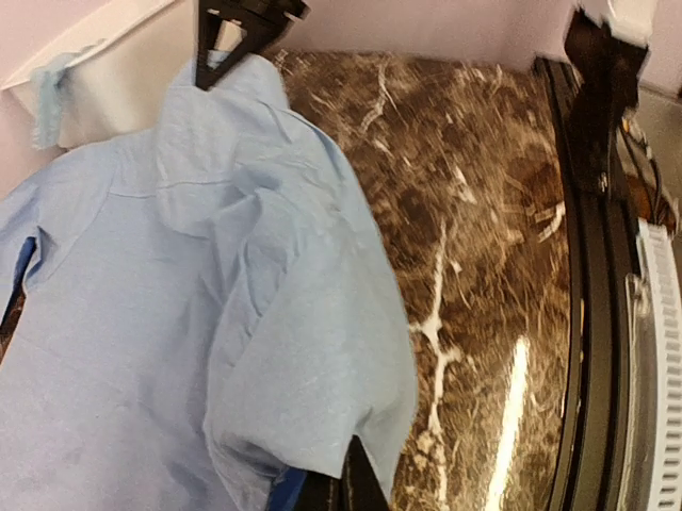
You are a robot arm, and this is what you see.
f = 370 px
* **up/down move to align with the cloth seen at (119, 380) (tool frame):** Down by 11.8 cm.
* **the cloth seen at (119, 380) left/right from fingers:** Left by 18.5 cm.
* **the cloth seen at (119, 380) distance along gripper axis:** 13.6 cm.
